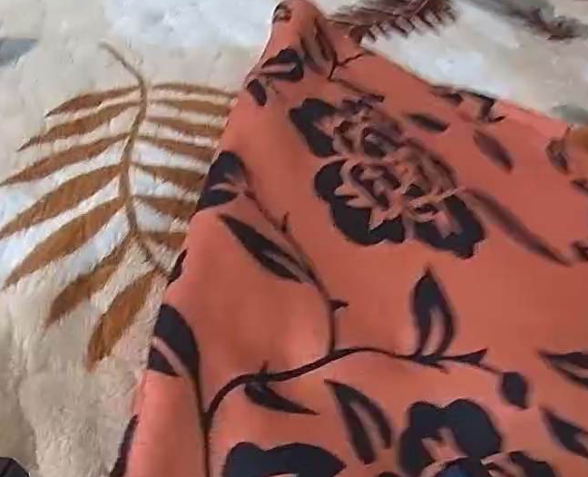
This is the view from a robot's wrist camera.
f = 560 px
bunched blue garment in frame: No
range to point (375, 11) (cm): 37.5
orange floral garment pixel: (485, 358)
